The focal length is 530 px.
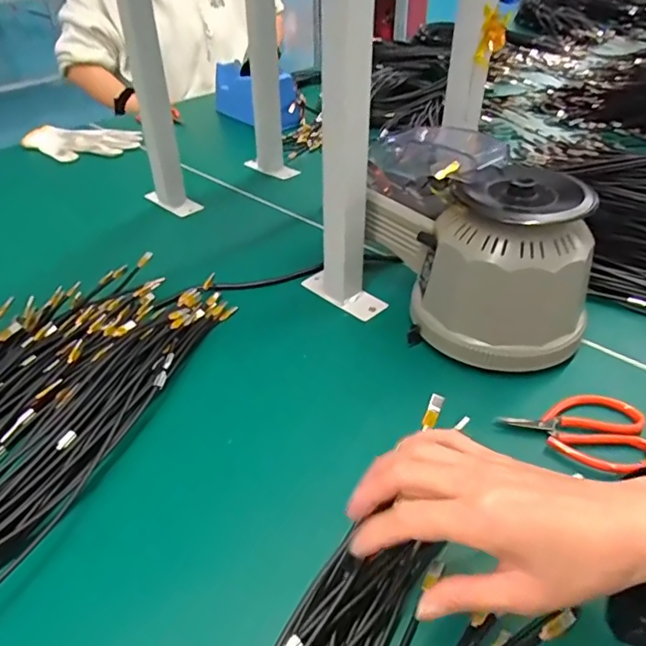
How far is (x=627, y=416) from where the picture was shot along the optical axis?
1.422 ft

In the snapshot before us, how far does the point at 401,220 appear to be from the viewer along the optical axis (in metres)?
0.52

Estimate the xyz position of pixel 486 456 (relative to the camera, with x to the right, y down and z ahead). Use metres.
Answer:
(0.091, 0.074, 0.293)

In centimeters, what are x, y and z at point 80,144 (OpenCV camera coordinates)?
(-43.9, -32.3, 95.6)

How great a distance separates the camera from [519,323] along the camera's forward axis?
0.44 metres

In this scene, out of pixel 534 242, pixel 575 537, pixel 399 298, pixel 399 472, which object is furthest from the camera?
pixel 399 298

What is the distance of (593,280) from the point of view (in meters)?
0.57

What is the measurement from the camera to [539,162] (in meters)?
0.81

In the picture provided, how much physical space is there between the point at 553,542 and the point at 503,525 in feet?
0.08

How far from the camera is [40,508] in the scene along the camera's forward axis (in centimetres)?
36.7

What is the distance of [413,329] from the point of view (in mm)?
509

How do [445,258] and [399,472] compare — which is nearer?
[399,472]

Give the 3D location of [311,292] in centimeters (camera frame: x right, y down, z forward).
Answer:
(-1.3, -3.4, 59.1)

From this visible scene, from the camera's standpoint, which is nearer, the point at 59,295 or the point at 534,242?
the point at 534,242

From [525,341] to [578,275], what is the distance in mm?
69

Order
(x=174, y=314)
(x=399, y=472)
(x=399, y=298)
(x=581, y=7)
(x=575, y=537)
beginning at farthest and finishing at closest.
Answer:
(x=581, y=7)
(x=399, y=298)
(x=174, y=314)
(x=399, y=472)
(x=575, y=537)

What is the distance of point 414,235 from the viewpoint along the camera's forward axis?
51.6 cm

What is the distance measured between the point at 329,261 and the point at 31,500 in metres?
0.34

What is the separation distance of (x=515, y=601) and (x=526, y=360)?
0.25 metres

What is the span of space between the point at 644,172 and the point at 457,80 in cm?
36.2

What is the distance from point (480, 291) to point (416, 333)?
9.0 cm

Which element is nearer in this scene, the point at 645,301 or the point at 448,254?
the point at 448,254

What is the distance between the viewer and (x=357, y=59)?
43.4 centimetres
